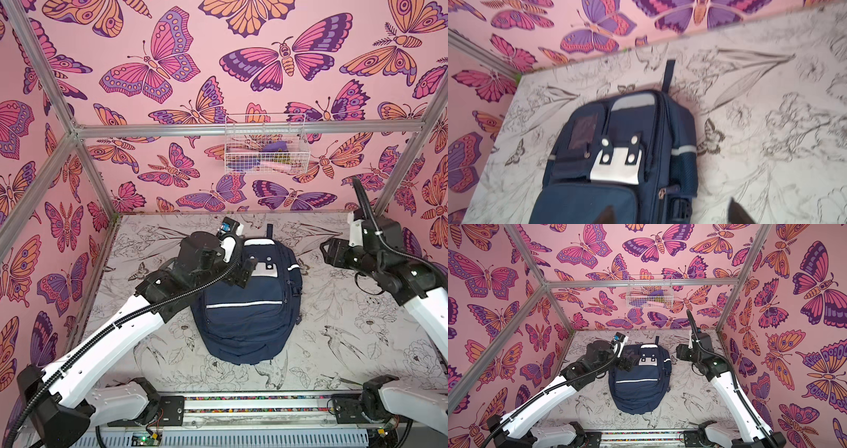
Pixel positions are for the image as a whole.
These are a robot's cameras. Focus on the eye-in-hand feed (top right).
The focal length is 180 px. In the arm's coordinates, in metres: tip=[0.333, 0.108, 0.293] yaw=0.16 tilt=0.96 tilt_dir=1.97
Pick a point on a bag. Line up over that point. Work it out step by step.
Bag: at (588, 206)
Going straight down, the gripper lands at: (718, 207)
Gap right in the image ≈ -0.216 m
Gap up in the image ≈ 0.005 m
Image right, in the arm's axes = (cos(yaw), sin(yaw)) = (cos(0.16), sin(0.16)) = (0.987, 0.159)
Image up, in the arm's axes = (-sin(yaw), cos(yaw)) = (-0.159, 0.987)
Move = gap right · image right + gap up · image up = -0.216 · (0.987, 0.159) + 0.005 · (-0.159, 0.987) = (-0.214, -0.029) m
Target = tip + move = (0.333, 0.108) + (-0.214, -0.029) = (0.119, 0.079) m
Distance to move = √((-0.214)² + (-0.029)²) = 0.216 m
Lined up already (within 0.02 m)? 0.216 ≥ 0.02, so no
